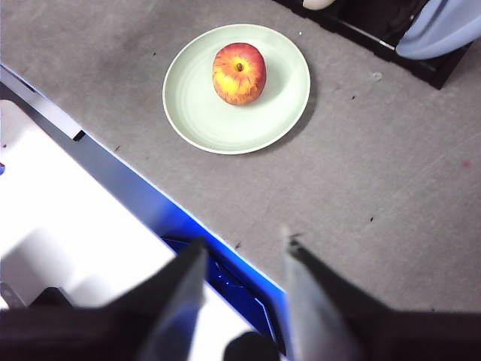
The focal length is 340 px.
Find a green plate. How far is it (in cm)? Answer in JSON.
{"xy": [282, 97], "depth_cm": 46.0}
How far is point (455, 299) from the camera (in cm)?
36.6
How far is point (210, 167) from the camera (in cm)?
44.8
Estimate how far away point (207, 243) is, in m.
0.448
